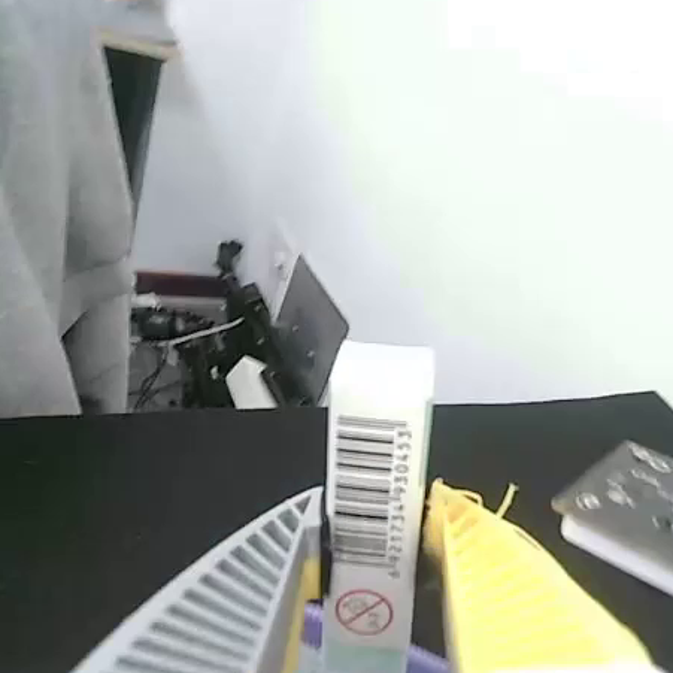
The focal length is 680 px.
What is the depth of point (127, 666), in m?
0.086
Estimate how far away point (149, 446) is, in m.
0.430
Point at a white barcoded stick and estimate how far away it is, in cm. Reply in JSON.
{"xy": [378, 469], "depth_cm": 13.4}
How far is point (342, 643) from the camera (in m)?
0.144
